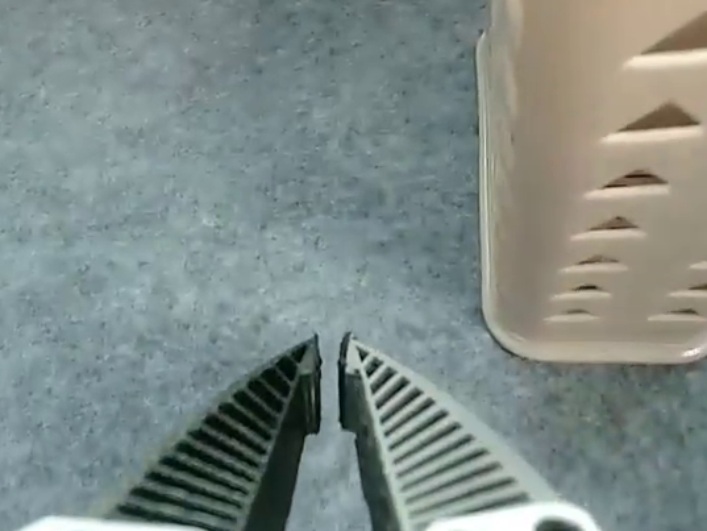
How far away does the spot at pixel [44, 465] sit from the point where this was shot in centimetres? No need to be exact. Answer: 19 centimetres
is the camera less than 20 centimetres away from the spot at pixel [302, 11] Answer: no
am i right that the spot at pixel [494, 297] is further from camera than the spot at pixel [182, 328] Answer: no
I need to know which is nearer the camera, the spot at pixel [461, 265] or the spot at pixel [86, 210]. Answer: the spot at pixel [461, 265]
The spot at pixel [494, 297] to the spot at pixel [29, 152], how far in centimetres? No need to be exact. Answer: 21 centimetres
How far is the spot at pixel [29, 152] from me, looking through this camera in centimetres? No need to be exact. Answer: 26 centimetres
